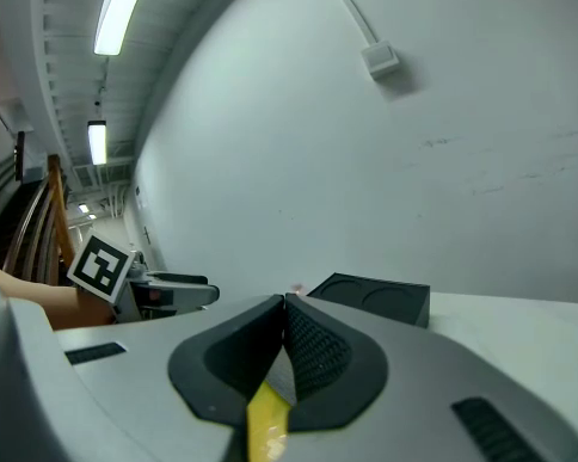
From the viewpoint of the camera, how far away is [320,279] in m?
0.732

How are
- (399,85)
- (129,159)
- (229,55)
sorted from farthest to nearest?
(129,159), (229,55), (399,85)

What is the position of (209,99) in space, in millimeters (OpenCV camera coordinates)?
(-462, -742, 822)

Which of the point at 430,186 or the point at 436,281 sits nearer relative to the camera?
the point at 430,186

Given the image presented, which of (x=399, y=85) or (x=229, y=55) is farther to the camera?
(x=229, y=55)

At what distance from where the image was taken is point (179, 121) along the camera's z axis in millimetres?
1097

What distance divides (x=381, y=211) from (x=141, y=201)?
137.57 inches

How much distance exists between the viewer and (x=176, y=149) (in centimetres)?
123.3

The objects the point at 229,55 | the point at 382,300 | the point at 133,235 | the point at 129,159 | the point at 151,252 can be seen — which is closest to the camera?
the point at 382,300

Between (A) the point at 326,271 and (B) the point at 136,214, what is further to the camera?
(B) the point at 136,214

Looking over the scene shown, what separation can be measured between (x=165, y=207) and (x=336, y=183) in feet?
6.214

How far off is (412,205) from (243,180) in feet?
2.347

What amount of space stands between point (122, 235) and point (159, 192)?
369.2 cm

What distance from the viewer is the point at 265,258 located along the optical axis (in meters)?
0.907

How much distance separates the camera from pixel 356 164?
507 mm

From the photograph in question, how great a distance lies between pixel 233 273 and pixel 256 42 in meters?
1.296

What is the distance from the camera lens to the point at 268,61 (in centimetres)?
54.4

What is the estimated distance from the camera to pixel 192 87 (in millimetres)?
895

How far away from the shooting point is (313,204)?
64.4 centimetres

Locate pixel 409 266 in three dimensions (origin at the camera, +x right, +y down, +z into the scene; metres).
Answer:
(0.373, 0.120, 0.506)

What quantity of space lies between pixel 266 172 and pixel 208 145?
1.653 feet

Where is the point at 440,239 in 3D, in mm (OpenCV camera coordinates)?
(427, 35, 427)

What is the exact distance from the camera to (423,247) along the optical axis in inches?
18.24
